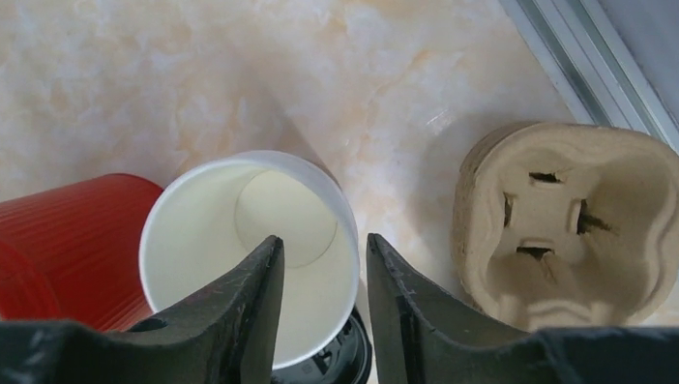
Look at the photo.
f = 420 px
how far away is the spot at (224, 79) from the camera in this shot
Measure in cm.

28.2 cm

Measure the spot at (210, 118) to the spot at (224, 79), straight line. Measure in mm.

28 mm

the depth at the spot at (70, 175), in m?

0.303 m

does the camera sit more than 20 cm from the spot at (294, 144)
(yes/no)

yes

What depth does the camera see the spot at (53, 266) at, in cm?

18.1 cm

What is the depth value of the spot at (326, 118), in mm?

282 mm

